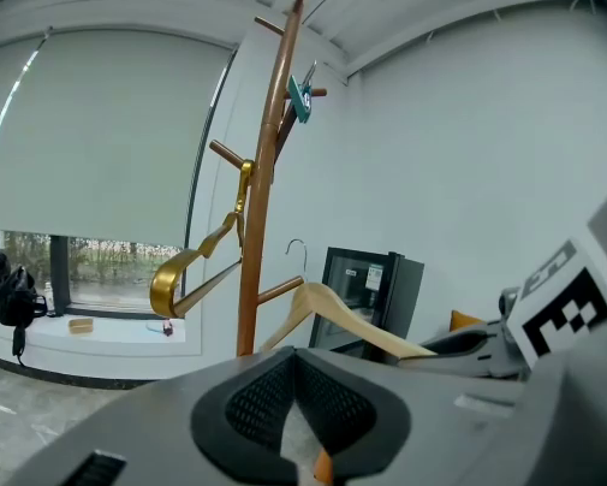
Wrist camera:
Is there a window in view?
Yes, there's a window on the left side.
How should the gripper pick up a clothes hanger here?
Grip one arm gently, then lift the hook clear.
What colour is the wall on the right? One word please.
White
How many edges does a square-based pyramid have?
Eight edges
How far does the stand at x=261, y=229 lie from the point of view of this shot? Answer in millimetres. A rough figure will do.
288 millimeters
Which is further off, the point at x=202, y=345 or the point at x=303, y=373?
the point at x=202, y=345
